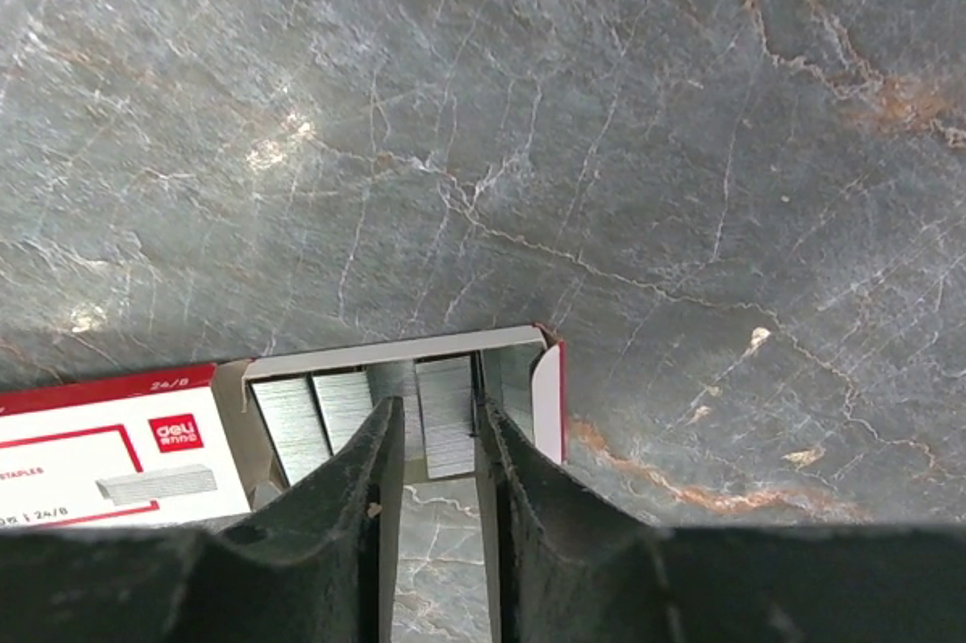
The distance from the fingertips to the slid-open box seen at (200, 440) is 0.056 m.
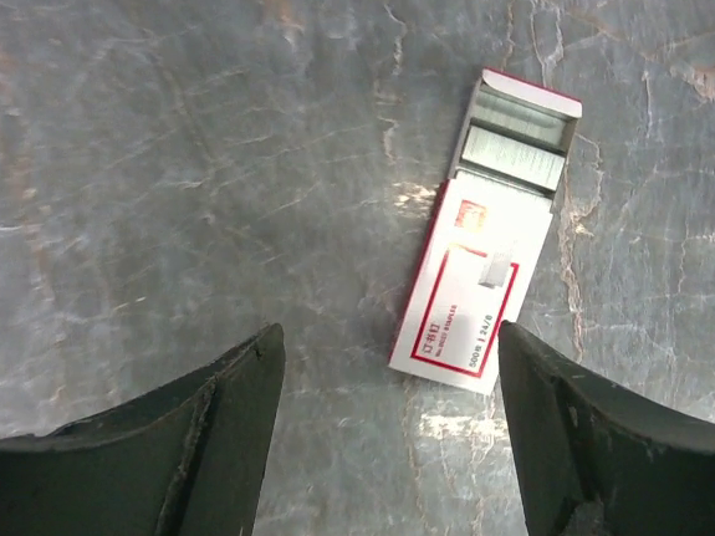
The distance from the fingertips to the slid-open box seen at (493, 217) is 0.057 m.
